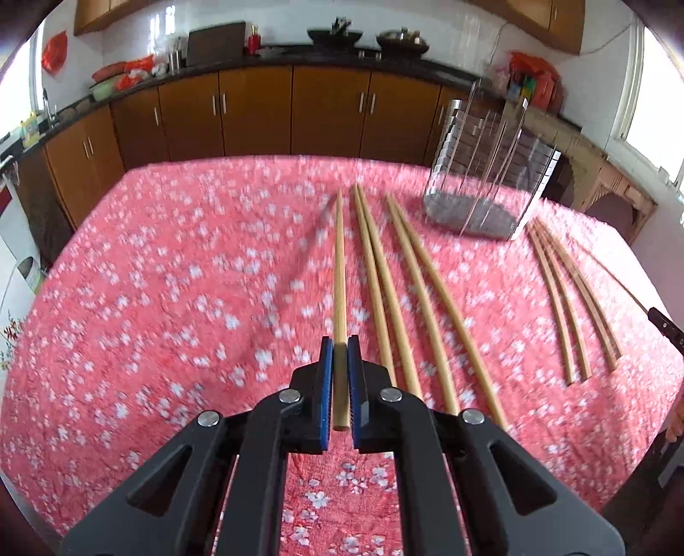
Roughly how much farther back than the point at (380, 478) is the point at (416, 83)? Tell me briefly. 91.0 cm.
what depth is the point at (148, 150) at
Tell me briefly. Estimated at 113.4 cm.
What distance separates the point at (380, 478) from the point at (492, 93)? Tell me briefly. About 167.8 cm.
